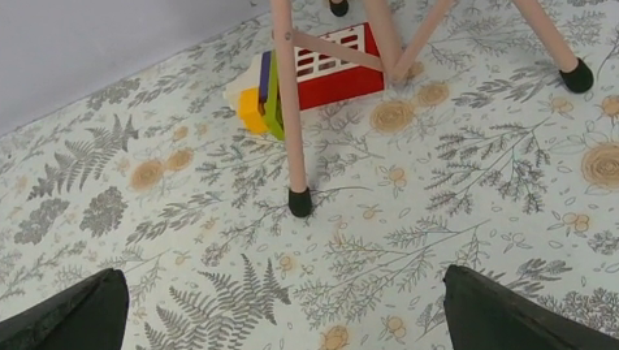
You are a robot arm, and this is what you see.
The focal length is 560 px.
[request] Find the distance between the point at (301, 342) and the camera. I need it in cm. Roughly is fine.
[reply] 41 cm
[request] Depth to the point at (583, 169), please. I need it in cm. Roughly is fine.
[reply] 41 cm
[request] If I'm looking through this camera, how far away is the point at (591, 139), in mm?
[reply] 427 mm
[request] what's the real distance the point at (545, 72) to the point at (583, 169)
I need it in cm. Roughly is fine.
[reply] 10 cm
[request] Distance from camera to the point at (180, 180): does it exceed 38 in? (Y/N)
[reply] N
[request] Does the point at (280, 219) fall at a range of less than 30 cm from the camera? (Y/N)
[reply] N
